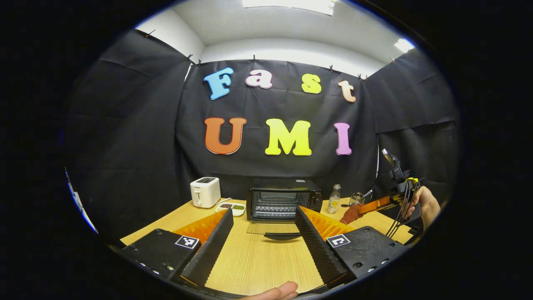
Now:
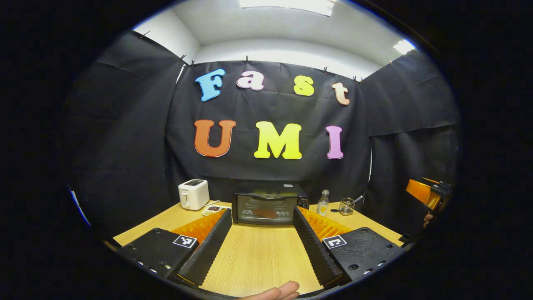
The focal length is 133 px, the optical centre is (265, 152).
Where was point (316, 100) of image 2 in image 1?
[324, 97]
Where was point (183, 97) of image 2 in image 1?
[192, 95]
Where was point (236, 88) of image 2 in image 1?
[245, 86]
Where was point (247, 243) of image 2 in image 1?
[263, 239]
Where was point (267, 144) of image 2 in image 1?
[277, 141]
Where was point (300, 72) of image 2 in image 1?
[307, 70]
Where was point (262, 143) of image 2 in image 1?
[273, 140]
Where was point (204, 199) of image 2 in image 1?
[216, 197]
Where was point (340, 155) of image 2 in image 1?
[349, 151]
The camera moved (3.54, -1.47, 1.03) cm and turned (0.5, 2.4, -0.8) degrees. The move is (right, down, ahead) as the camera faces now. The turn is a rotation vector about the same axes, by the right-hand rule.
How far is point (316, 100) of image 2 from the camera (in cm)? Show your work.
Same point in image 1: (324, 97)
Lens distortion: too large to triangulate
Depth ≈ 96.5 cm
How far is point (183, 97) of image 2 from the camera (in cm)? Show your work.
Same point in image 1: (192, 95)
Lens distortion: too large to triangulate
Depth ≈ 76.7 cm
